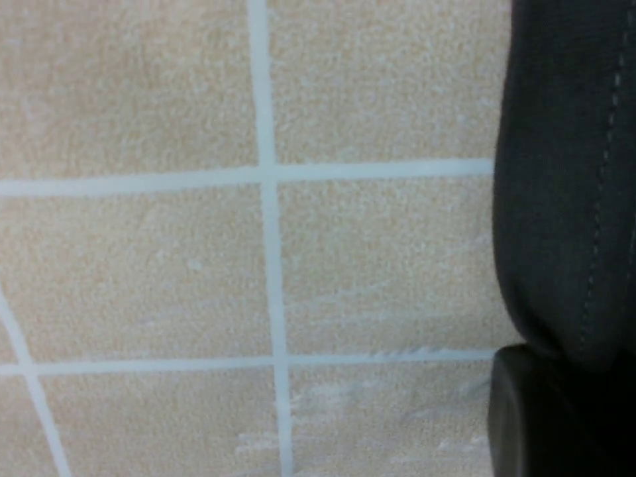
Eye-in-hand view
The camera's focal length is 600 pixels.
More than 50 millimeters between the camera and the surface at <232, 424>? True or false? True
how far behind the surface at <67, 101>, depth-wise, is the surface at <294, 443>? ~37 millimeters
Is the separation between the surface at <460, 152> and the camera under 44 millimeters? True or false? False
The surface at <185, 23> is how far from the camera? ~77 millimeters
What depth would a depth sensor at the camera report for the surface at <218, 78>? ~81 millimeters
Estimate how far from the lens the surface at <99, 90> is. ~81 millimeters
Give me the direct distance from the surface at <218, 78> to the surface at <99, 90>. ~16 millimeters
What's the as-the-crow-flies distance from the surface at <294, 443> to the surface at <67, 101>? ~76 millimeters
